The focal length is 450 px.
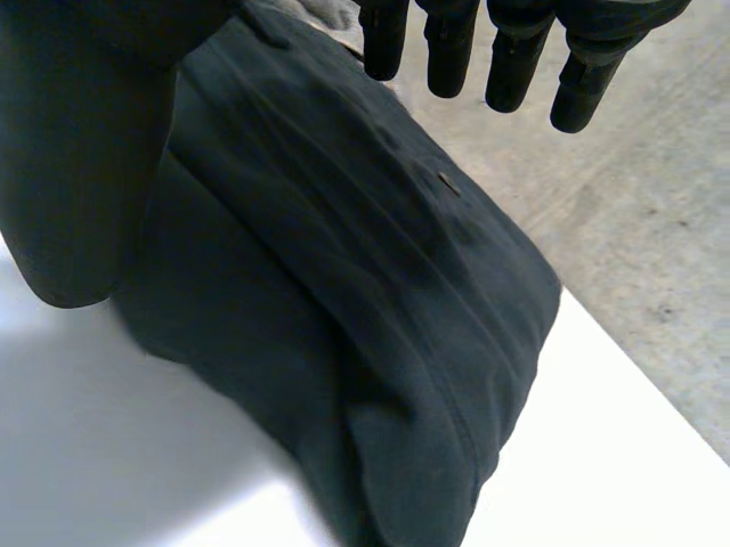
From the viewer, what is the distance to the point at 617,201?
63.2 centimetres

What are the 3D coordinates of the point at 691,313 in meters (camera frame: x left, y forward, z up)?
(-0.434, 0.583, -0.058)

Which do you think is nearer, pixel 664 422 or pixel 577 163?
pixel 664 422

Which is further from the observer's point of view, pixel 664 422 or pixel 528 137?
pixel 528 137

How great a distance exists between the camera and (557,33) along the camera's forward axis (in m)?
0.68

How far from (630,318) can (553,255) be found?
0.14m

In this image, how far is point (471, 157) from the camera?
0.75 meters

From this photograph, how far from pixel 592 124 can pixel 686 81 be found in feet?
0.39

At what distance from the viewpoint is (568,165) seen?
668mm

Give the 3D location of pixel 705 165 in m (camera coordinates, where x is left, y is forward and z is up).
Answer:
(-0.446, 0.576, 0.135)

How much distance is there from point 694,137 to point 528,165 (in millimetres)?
210

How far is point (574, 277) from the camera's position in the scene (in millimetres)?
663

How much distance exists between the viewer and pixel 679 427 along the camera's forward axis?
51.4 cm

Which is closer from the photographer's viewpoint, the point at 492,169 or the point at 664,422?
the point at 664,422

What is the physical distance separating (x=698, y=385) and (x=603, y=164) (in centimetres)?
32.2

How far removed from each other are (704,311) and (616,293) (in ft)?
0.34

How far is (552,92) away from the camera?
0.68 m

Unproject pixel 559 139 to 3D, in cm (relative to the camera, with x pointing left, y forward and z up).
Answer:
(-29.9, 67.4, 19.7)

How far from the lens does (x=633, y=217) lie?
62.1 centimetres

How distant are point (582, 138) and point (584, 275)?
0.20 m

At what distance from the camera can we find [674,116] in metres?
0.59
